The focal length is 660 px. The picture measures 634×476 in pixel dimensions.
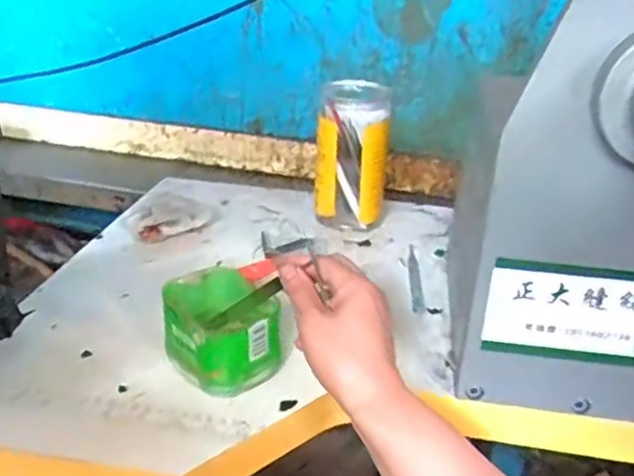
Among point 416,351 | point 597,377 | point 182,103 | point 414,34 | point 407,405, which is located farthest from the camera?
point 182,103

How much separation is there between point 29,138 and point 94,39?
22.9 cm

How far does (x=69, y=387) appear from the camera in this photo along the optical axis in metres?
0.526

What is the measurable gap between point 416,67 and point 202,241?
47.4 centimetres

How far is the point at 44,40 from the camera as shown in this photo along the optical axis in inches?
44.58

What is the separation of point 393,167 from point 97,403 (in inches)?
27.38

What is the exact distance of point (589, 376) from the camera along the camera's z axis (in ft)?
1.623

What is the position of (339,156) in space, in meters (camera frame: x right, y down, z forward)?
(0.027, -0.097, 0.777)

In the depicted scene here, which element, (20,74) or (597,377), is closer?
(597,377)

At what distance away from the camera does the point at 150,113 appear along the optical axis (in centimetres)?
117.1

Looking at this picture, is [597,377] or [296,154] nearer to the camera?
[597,377]

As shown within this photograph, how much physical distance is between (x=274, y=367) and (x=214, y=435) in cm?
7.5

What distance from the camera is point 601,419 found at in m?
0.509

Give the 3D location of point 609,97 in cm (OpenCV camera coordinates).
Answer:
(17.5, -8.5, 39.3)

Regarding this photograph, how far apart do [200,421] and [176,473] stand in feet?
0.160

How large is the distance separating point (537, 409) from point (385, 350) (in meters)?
0.162

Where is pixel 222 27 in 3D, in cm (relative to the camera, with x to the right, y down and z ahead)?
(-15.5, -34.4, 107.2)

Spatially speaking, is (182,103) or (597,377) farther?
(182,103)

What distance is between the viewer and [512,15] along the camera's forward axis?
37.83 inches

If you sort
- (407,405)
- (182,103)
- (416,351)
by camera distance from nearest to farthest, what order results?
1. (407,405)
2. (416,351)
3. (182,103)

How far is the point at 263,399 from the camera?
1.684 ft

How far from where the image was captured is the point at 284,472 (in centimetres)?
105.2

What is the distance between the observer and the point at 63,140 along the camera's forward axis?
3.930ft
